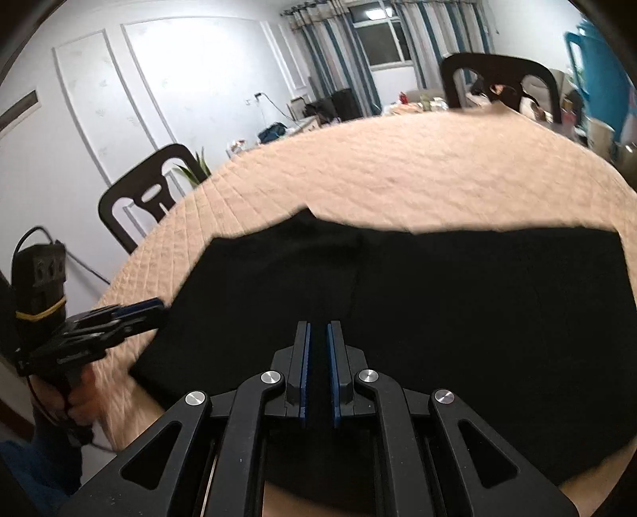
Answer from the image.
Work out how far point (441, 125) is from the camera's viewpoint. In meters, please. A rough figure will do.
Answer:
0.39 meters
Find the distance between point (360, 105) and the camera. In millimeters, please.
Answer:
3491 millimeters
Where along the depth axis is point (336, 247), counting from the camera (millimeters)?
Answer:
196 millimeters
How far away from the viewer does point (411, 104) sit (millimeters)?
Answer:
1395 millimeters
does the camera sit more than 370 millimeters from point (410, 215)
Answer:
No
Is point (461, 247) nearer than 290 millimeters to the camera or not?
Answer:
Yes
